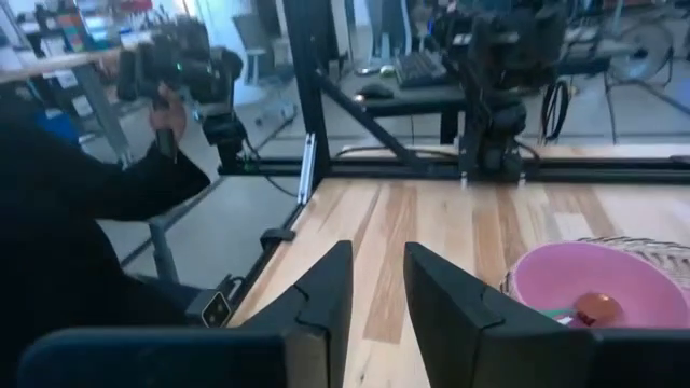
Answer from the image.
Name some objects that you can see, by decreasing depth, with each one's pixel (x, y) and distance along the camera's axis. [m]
black computer mouse: [371, 91], 1.129 m
wicker basket: [673, 259], 0.473 m
pink bowl: [552, 276], 0.423 m

